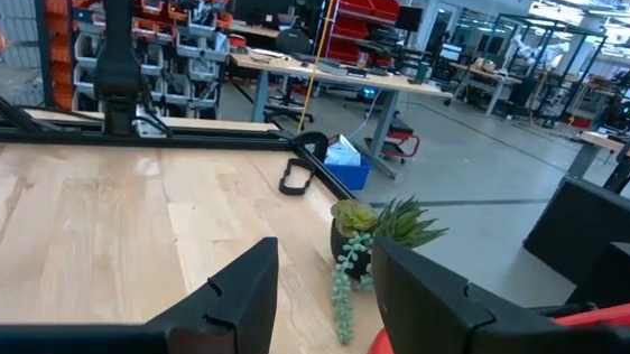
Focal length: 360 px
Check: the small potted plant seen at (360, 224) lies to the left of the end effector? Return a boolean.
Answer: False
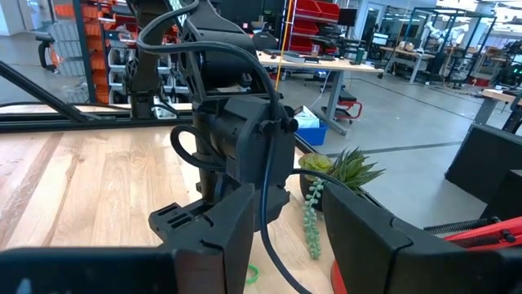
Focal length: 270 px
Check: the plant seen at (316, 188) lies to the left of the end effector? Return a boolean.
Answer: False
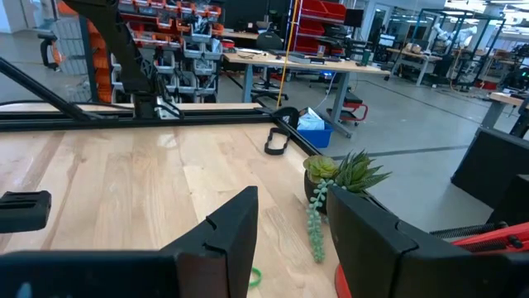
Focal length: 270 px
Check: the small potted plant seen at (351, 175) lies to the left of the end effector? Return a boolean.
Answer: False
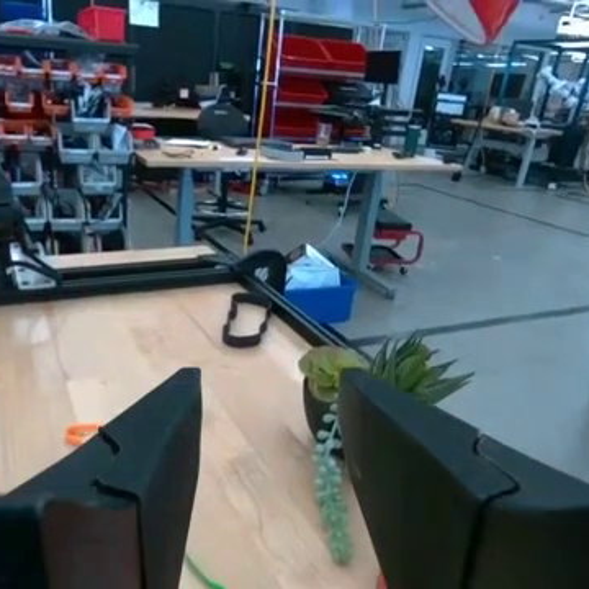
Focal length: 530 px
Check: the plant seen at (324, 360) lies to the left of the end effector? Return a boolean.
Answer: False
